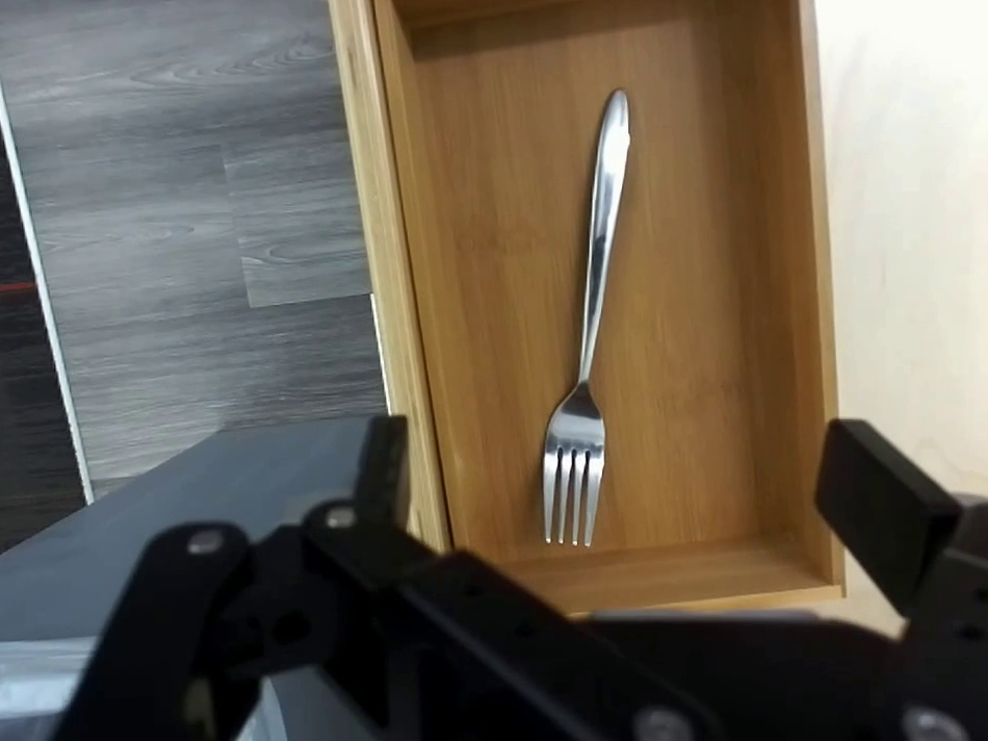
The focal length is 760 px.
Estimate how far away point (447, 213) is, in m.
0.34
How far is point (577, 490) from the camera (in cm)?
35.6
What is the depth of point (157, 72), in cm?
104.9
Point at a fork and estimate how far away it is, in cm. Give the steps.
Location: (574, 440)
Endpoints: (570, 498), (602, 120)
Span in the image = √((602 − 570)² + (498 − 120)²) = 379 px
True span ≈ 17.0 cm
Depth = focal length × true span ÷ span in the image = 760 × 17.0 ÷ 379 = 34.1 cm
